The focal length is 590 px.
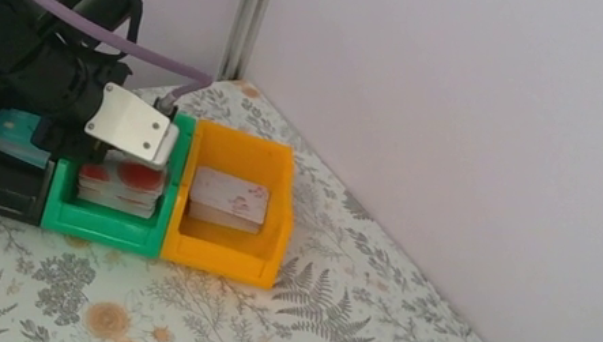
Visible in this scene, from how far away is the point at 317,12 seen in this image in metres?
0.81

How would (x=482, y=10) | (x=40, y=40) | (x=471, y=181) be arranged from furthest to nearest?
(x=471, y=181), (x=482, y=10), (x=40, y=40)

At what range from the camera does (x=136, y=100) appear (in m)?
0.52

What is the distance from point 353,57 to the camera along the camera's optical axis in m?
0.78

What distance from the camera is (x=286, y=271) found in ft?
2.17

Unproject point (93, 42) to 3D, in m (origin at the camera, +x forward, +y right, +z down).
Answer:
(0.457, -0.169, -0.104)

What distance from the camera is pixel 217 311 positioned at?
0.59m

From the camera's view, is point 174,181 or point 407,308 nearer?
point 174,181

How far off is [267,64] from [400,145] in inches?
10.96

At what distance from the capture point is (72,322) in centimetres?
51.4

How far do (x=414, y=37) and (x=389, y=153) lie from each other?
0.476 feet

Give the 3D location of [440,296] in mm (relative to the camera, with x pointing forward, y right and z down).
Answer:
(725, 163, 150)

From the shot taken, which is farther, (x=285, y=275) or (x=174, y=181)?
(x=285, y=275)

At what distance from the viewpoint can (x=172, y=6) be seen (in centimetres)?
81.5

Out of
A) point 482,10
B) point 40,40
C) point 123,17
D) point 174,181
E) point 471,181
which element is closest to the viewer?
point 40,40

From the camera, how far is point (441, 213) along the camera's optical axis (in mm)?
713

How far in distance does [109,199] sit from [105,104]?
0.15m

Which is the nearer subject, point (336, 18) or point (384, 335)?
point (384, 335)

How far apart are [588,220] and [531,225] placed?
57 millimetres

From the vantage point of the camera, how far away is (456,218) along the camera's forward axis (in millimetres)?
696

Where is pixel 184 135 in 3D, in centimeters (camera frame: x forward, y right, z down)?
(65.7, -13.5, -4.0)

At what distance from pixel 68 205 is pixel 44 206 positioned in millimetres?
24

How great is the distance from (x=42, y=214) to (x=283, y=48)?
0.46m
